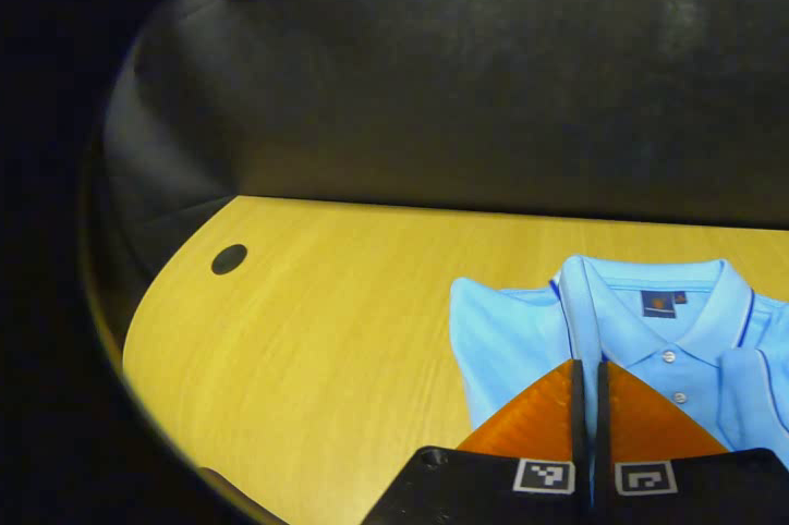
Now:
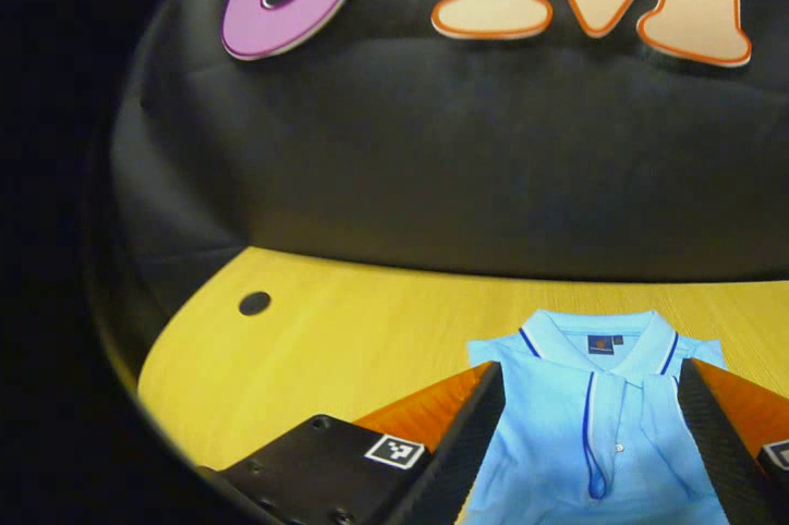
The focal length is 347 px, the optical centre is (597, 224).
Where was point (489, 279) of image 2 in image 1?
[514, 218]
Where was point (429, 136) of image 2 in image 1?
[442, 36]
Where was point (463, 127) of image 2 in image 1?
[486, 23]
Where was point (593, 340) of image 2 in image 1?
[648, 297]
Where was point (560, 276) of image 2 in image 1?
[603, 215]
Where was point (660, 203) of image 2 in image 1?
[732, 127]
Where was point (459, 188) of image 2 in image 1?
[478, 100]
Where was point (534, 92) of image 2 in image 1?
out of view
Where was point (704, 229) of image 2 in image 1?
[778, 165]
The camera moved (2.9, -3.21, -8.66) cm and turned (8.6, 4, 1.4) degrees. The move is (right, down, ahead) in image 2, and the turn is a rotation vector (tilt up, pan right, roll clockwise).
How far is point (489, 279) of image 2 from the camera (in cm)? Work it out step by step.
In image 1: (514, 218)
Lens distortion: too large to triangulate
Depth by eye ≈ 42.7 cm
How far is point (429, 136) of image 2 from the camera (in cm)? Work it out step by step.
In image 1: (442, 36)
Lens distortion: too large to triangulate
Depth by eye ≈ 32.8 cm
